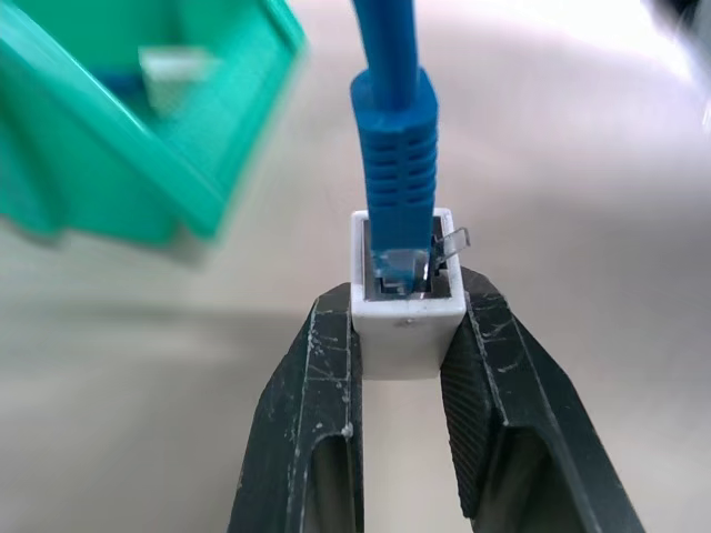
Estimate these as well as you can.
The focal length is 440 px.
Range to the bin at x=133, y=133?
about 10.7 cm
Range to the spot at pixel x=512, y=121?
about 23.7 cm
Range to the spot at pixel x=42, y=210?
about 13.8 cm
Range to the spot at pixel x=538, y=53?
about 29.3 cm
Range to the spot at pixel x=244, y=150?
about 15.1 cm
